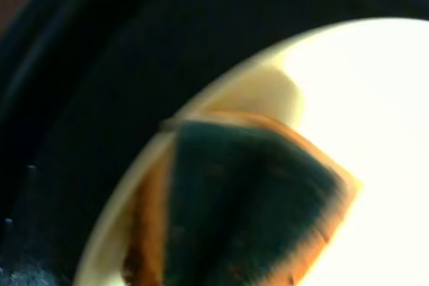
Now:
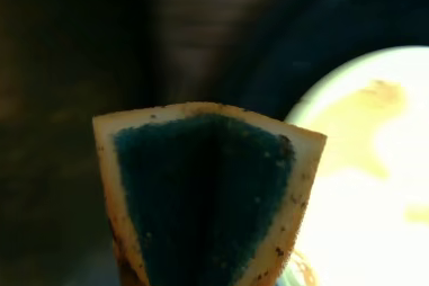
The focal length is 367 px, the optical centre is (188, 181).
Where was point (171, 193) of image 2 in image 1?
moved
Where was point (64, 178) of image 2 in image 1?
out of view
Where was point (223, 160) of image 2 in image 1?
moved
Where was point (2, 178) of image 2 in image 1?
out of view
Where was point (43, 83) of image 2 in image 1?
out of view
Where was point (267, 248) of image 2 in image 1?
on the gripper
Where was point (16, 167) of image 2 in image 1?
out of view
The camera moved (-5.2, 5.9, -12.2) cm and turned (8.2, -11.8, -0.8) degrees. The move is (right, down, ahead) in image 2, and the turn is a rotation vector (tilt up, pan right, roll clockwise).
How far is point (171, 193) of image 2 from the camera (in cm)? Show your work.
In image 1: it moved, so can't triangulate
Depth ≈ 7.8 cm
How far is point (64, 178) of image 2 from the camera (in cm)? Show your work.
In image 1: out of view, so can't triangulate
Depth ≈ 22.0 cm
